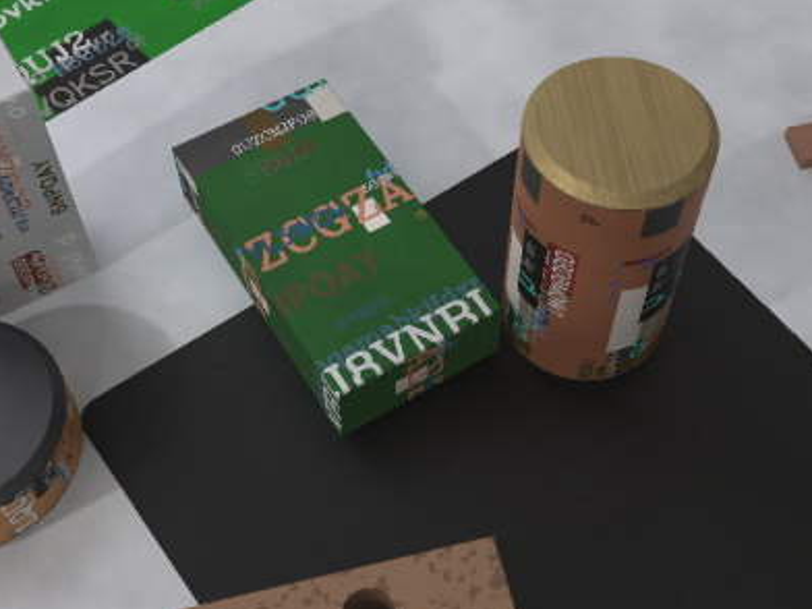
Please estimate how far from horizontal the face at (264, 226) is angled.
roughly 0°
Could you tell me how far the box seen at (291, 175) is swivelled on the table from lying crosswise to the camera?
roughly 58°
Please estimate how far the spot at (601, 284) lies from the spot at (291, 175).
roughly 14.6cm
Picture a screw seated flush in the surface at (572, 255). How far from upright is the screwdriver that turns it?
roughly 90°
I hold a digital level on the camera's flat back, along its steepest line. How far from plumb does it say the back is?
roughly 58°
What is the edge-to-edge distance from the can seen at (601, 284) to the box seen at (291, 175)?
roughly 0.6cm
